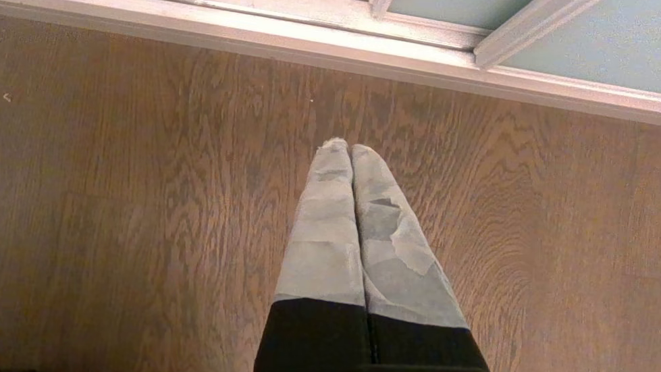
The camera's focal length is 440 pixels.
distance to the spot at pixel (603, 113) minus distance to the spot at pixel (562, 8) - 257 mm
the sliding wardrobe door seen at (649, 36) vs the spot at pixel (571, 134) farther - the spot at pixel (571, 134)
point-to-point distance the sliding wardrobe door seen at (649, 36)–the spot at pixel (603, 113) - 239 mm
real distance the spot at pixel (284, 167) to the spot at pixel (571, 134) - 402 mm
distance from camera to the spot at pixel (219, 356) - 569 mm
